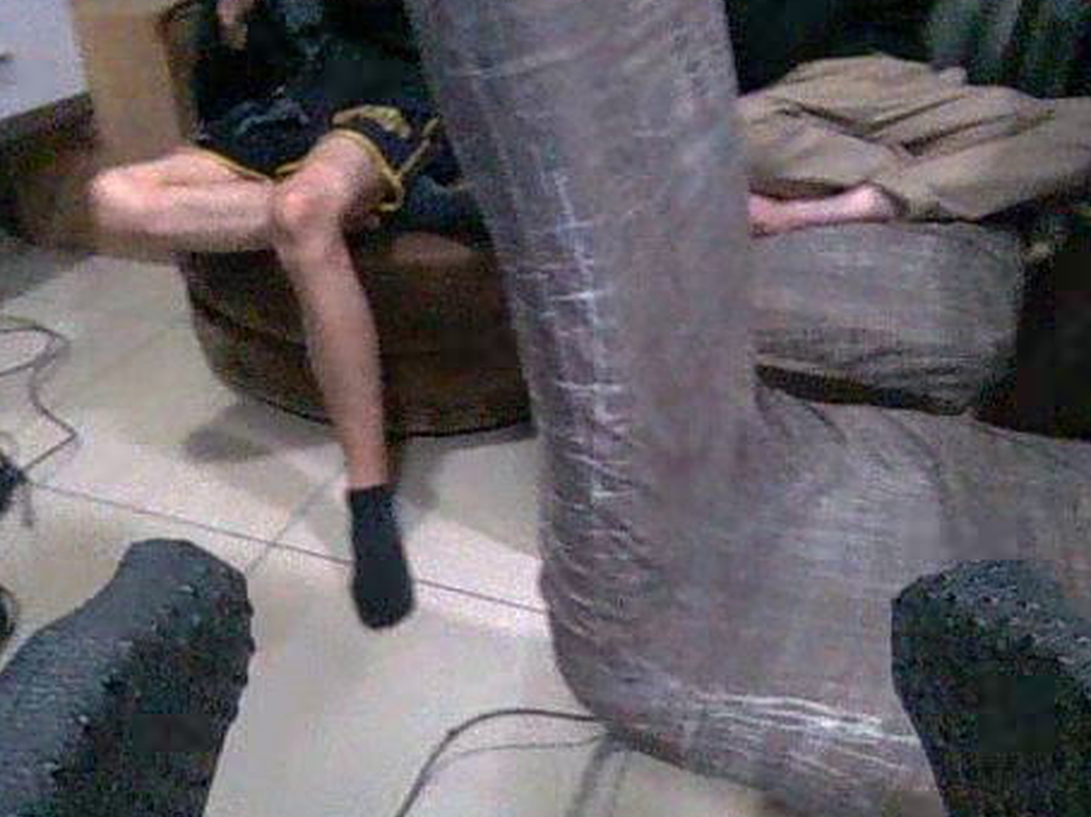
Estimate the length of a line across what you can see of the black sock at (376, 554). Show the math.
Actual size ≈ 19.3 cm
Endpoints: (365, 488), (388, 626)
Size in pixels = √((388 - 365)² + (626 - 488)²) = 140 px
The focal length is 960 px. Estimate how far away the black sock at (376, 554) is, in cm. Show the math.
Depth = focal length · actual size / size in pixels = 960 · 19.3 / 140 = 132.3 cm
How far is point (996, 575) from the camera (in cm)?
9.2
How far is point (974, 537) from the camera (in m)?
0.71
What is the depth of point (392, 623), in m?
1.24
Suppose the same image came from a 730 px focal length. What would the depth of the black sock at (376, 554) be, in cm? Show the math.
Depth = focal length · actual size / size in pixels = 730 · 19.3 / 140 = 100.6 cm
